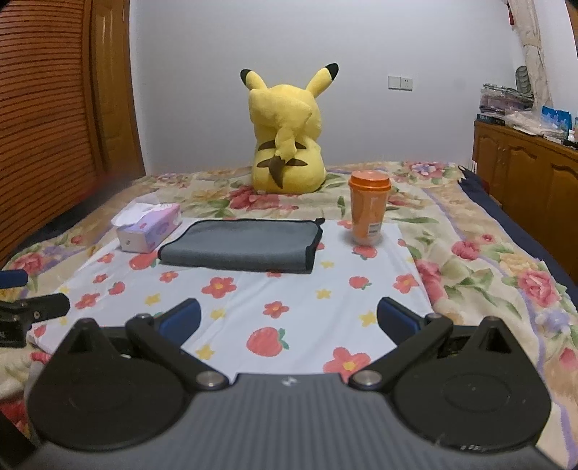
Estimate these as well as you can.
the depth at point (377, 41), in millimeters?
Close to 1339 millimeters.

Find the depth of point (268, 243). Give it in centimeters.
Close to 50.7 centimeters.

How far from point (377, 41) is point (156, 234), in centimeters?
Best guess: 173.1 centimeters.

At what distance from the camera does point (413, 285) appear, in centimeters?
39.1 centimeters.

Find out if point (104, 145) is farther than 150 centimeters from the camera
no

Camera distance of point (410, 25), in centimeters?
That's 122.6 centimeters.

